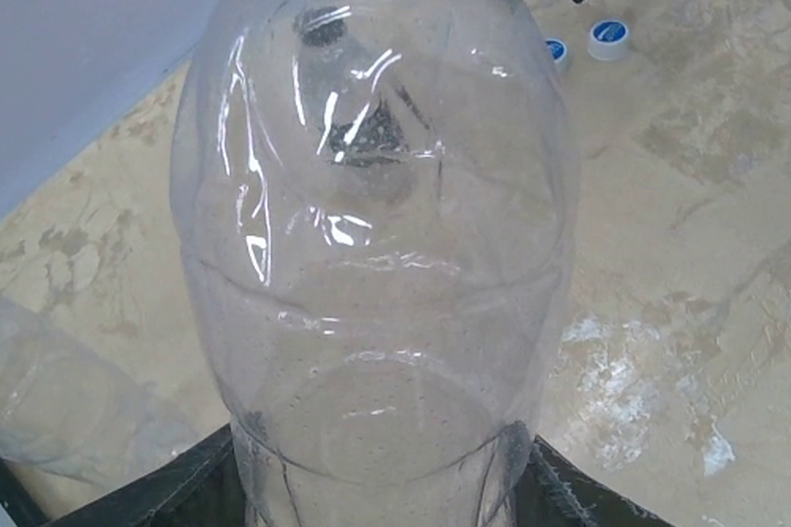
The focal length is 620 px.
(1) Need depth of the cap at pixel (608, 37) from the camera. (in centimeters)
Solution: 48.2 cm
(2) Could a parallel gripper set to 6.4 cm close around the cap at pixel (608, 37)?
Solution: yes
